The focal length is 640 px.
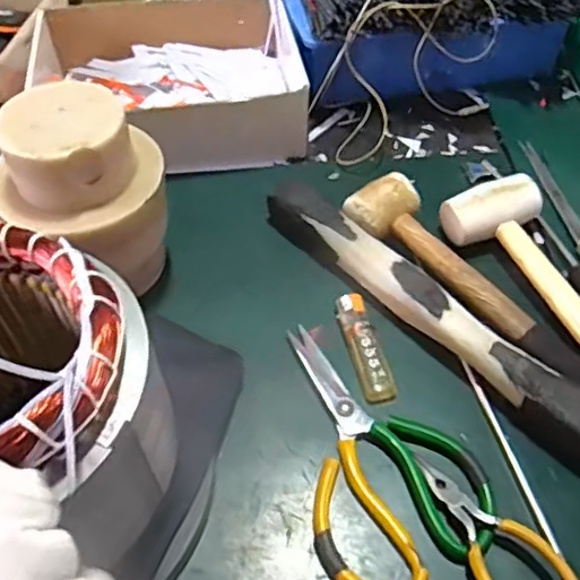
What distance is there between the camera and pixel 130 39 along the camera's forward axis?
0.677 metres

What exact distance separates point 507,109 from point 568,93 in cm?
8.9

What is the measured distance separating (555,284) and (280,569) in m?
0.285

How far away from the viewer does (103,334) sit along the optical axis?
29.6 cm

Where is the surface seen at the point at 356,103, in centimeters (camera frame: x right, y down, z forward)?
(7.1, -19.8, 66.2)

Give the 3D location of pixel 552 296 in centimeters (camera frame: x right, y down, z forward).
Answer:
(20.2, 0.5, 48.0)

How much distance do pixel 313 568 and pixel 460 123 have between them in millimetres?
452

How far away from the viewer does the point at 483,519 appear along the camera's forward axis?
0.392 meters

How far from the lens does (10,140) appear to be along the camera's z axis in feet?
1.332

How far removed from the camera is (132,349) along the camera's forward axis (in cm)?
31.4

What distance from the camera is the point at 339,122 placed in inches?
25.50

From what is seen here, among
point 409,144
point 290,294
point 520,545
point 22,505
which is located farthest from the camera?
point 409,144

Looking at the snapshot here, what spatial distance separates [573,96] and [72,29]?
1.756 ft

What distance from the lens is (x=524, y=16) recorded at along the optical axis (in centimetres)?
58.8

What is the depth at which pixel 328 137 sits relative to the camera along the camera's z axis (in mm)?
639

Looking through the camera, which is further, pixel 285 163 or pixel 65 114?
pixel 285 163

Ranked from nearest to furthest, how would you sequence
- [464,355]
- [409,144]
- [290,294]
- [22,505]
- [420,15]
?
[22,505] → [464,355] → [290,294] → [420,15] → [409,144]

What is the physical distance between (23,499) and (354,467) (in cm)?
23.7

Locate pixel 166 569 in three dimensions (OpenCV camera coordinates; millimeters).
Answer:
(-69, 158, 384)

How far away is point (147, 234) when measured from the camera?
469 millimetres

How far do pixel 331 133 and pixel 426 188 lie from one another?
0.118 m

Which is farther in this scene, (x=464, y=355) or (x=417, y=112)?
(x=417, y=112)

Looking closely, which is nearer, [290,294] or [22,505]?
[22,505]
